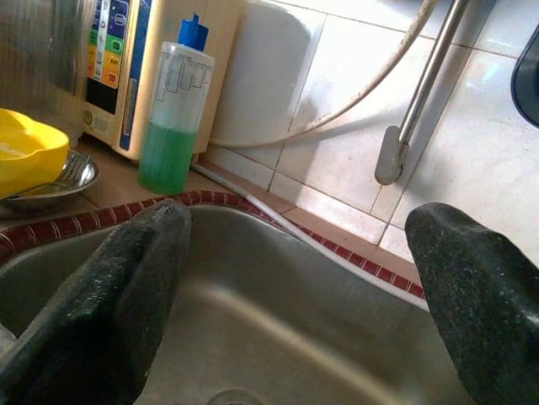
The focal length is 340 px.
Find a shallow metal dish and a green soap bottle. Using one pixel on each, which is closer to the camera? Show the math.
Shallow metal dish: at (47, 198), depth ~ 27.6 cm
Green soap bottle: at (186, 67), depth ~ 36.7 cm
Depths: 27.6 < 36.7
Closer: shallow metal dish
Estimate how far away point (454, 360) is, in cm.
7.6
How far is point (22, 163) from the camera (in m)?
0.263
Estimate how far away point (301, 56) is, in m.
0.495
